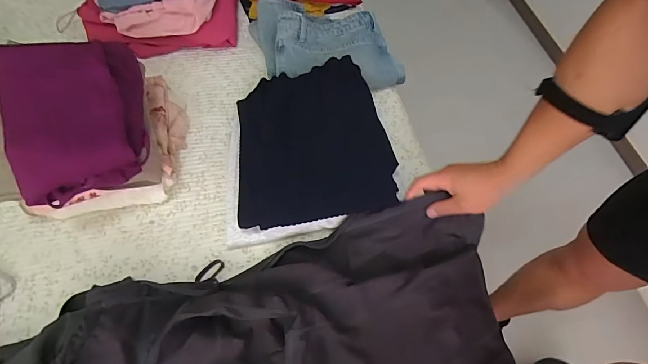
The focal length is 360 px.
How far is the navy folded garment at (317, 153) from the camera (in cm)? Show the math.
Endpoints: (328, 59), (328, 219)
Actual span ≈ 27.8 cm
Span in pixels = 219 - 59 = 160 px
Depth = focal length · actual span / span in pixels = 360 · 27.8 / 160 = 62.5 cm
